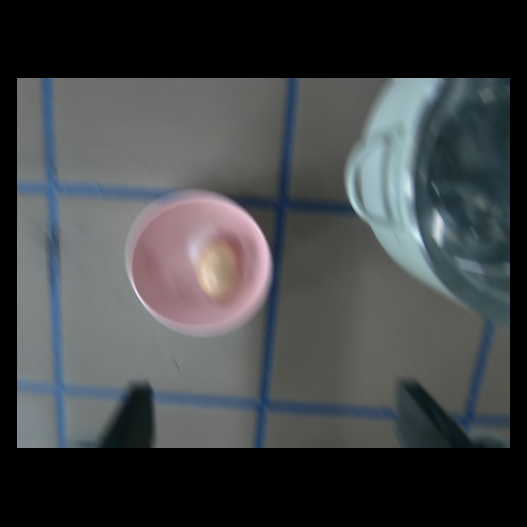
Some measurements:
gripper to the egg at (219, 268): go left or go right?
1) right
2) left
2
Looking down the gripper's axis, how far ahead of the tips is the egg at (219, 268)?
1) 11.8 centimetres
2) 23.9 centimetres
2
